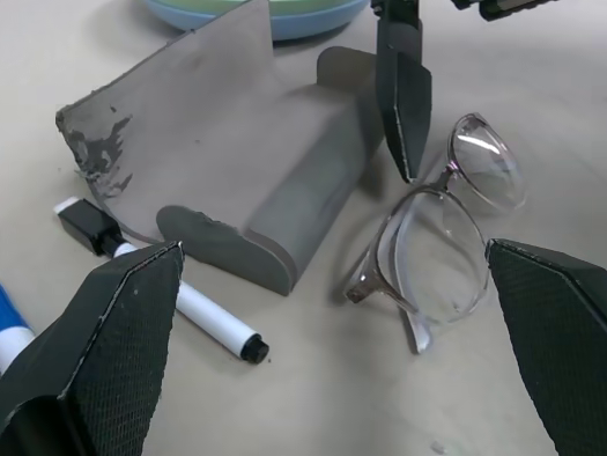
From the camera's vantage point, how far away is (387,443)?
120 mm

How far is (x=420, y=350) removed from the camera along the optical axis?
0.462ft

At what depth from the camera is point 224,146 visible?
21.6 centimetres

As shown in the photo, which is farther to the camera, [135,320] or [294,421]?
[294,421]

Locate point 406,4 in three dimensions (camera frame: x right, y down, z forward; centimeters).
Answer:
(4.4, -9.5, 19.1)

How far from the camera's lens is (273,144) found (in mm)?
219

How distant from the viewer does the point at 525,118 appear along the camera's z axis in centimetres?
23.9

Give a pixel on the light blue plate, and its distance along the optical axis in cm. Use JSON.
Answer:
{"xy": [309, 24], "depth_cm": 29.9}

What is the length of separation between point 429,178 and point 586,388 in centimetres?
13.7

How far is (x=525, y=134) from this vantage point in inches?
8.91

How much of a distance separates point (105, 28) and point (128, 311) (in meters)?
0.315

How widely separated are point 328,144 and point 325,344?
7.5cm

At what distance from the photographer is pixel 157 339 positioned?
0.088 m

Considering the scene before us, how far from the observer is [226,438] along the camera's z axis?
0.391 feet

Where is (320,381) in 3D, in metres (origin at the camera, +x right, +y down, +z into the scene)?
(0.005, 0.044, 0.132)

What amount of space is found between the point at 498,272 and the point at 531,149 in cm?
14.2

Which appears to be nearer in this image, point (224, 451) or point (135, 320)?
point (135, 320)

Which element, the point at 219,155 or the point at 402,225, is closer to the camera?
the point at 402,225
